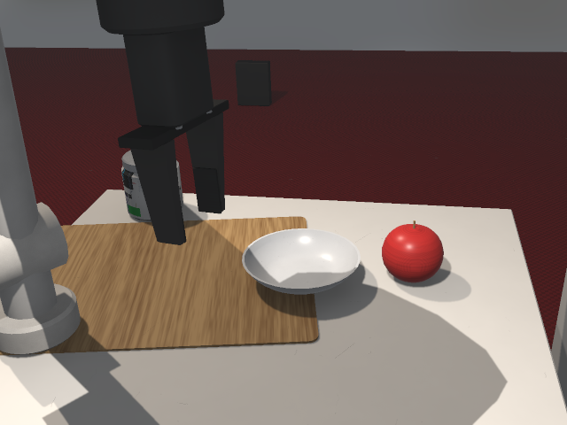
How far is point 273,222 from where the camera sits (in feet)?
3.197

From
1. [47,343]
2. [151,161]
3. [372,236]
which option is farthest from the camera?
[372,236]

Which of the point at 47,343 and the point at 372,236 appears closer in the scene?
the point at 47,343

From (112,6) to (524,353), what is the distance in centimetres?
55.5

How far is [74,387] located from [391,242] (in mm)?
396

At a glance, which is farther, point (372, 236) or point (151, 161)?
point (372, 236)

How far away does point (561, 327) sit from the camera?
41.24 inches

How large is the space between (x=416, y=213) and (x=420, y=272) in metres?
0.220

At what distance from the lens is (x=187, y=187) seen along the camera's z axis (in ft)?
9.352

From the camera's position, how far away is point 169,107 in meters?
0.361

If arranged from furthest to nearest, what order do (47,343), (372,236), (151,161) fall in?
(372,236) → (47,343) → (151,161)

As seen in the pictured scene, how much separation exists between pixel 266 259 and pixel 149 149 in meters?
0.515

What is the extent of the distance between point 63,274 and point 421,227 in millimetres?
469

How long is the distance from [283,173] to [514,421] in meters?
2.390

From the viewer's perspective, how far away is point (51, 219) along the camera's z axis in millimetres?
698

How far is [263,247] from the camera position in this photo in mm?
865

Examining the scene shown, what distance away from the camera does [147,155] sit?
367 millimetres

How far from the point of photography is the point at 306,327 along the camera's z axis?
741 millimetres

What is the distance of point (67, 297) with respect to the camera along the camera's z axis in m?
0.750

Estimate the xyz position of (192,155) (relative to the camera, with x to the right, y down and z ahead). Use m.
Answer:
(-0.059, -0.037, 0.425)

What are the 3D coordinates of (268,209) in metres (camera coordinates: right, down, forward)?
(-0.023, -0.005, 1.022)

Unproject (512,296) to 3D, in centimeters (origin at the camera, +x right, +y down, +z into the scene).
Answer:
(27.7, 10.1, 78.6)
